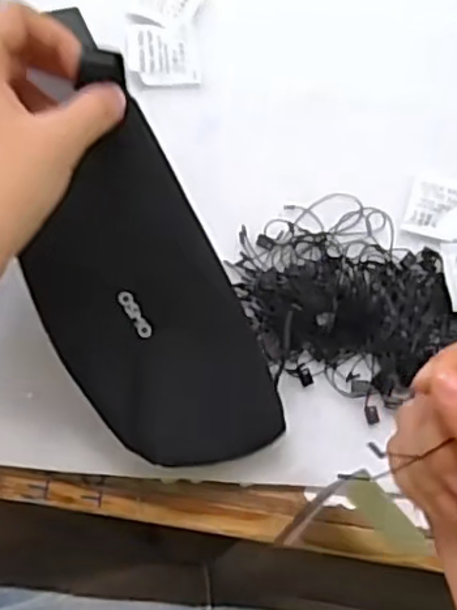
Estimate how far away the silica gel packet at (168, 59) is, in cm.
45.3
